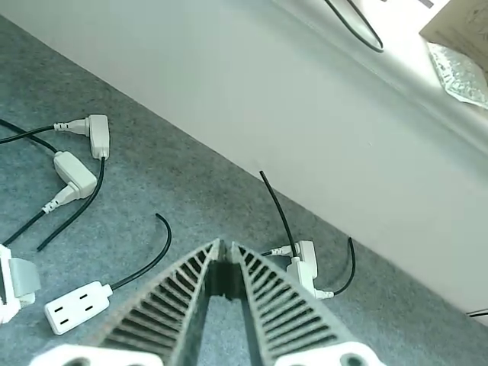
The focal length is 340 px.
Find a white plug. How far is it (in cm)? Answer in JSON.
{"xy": [70, 310], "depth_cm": 31.4}
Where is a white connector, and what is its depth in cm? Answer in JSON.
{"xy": [94, 126], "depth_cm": 41.8}
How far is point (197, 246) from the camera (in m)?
0.423
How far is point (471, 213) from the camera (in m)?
0.430
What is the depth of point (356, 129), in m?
0.404
